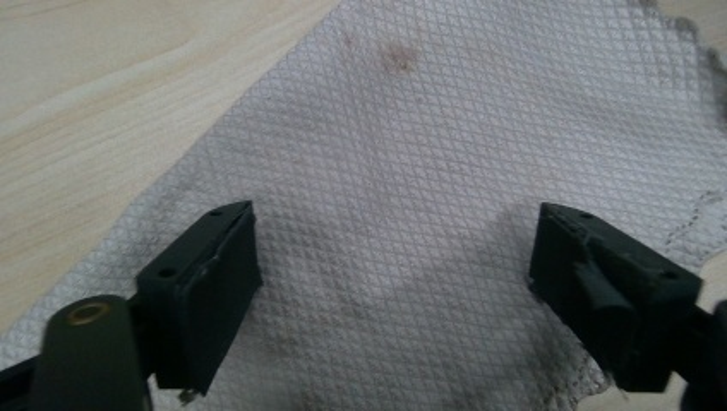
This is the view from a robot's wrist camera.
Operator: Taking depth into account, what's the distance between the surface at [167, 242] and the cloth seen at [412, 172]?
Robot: Taking depth into account, the surface at [167, 242] and the cloth seen at [412, 172] are 6.8 cm apart.
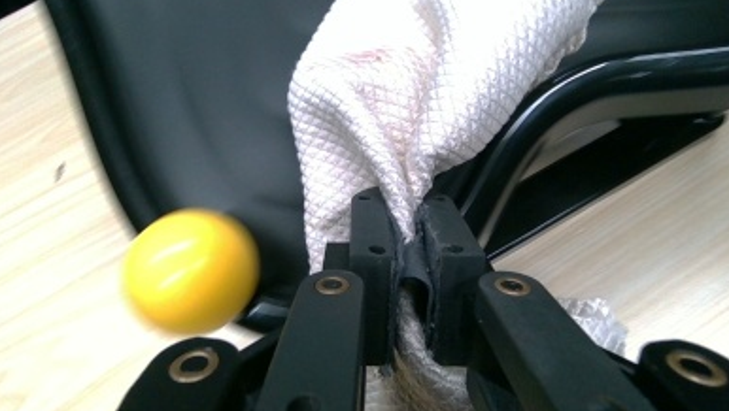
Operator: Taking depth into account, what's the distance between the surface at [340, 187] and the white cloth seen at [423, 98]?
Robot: Taking depth into account, the surface at [340, 187] and the white cloth seen at [423, 98] are 3.2 cm apart.
